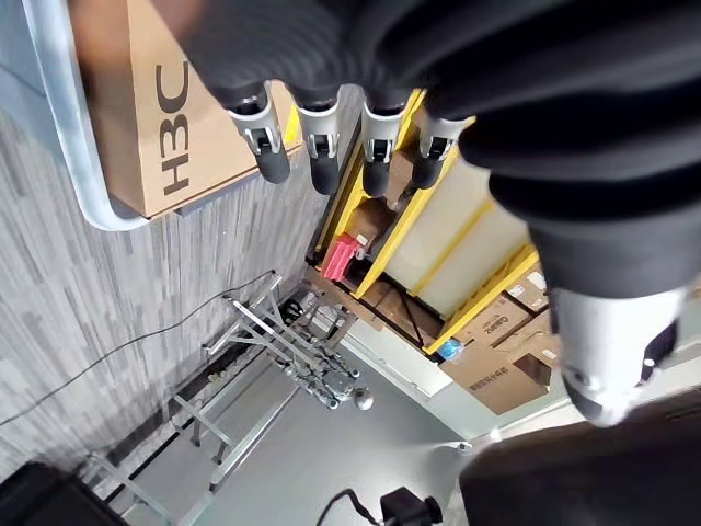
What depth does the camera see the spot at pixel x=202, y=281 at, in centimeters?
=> Its depth is about 174.4 cm.
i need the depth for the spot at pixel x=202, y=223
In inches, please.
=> Depth: 56.7 in.
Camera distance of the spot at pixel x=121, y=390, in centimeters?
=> The depth is 176.6 cm.
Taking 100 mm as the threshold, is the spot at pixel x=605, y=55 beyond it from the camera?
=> No.
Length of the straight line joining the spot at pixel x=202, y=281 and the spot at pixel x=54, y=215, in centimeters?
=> About 86.3 cm.
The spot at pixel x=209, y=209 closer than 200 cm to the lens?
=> Yes.
